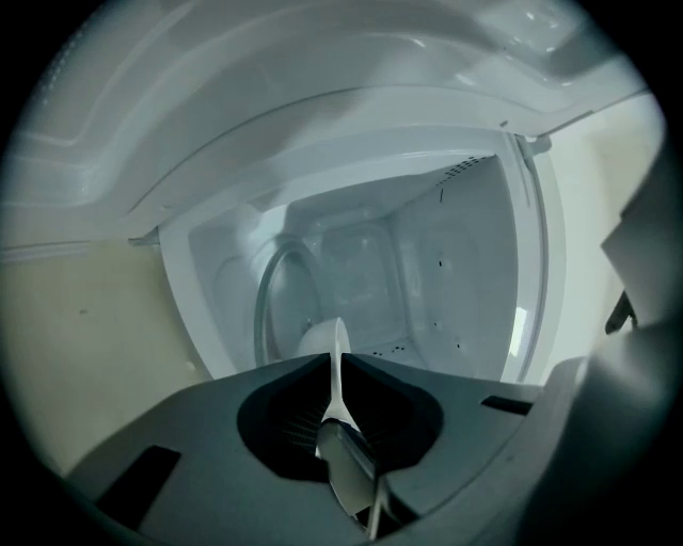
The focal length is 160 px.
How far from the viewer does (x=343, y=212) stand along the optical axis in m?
0.248

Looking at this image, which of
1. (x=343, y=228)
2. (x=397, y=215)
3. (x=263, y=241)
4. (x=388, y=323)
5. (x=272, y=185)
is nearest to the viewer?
(x=272, y=185)

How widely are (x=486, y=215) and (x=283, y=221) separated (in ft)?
0.578

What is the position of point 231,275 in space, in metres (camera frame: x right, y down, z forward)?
(-0.074, 0.002, 0.096)

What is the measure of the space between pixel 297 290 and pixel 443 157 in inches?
7.61

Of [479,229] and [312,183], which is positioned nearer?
[312,183]

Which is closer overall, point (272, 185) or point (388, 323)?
point (272, 185)

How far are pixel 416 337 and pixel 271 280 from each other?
0.303m

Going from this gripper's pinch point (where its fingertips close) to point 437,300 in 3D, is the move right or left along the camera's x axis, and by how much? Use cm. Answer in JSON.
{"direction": "right", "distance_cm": 12.5}

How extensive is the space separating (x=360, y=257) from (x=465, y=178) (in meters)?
0.244

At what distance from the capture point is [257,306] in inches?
4.45

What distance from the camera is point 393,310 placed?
13.30 inches

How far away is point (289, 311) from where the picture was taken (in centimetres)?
16.8

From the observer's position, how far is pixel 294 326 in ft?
0.560

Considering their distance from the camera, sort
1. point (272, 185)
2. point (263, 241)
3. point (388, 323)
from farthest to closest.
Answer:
point (388, 323) > point (263, 241) > point (272, 185)

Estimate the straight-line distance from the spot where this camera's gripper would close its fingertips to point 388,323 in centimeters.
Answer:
25.9

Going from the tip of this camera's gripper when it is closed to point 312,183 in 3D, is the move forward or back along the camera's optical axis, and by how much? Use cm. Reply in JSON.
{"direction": "back", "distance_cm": 4.2}

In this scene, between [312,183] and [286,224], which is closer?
[312,183]

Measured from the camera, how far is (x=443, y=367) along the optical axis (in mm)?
203

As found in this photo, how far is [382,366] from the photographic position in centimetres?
8.5

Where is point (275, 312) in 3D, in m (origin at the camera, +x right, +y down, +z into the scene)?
(-0.058, 0.036, 0.136)

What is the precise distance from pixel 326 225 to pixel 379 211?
0.316 feet

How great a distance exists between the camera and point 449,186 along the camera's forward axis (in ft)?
0.336

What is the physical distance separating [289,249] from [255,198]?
0.433 feet

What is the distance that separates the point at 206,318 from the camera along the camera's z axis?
0.245 ft

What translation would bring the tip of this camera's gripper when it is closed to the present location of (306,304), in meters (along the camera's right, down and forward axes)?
(-0.058, -0.007, 0.119)

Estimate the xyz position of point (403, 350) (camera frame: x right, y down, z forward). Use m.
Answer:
(0.135, 0.166, 0.311)
